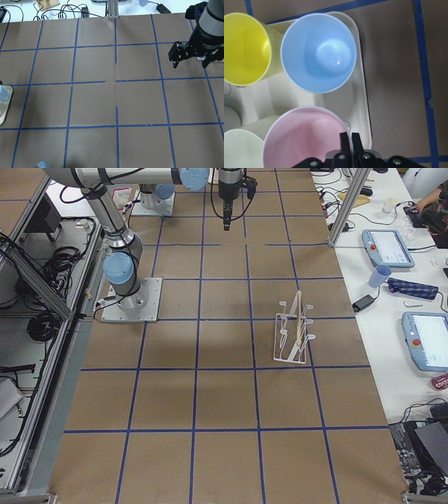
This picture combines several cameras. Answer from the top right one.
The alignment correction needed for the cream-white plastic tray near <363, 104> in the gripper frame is 26 millimeters right and 19 millimeters up.
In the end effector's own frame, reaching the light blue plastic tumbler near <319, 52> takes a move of 39 millimeters left, 94 millimeters up and 86 millimeters forward.
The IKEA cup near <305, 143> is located 73 millimeters from the end effector's fingertips.
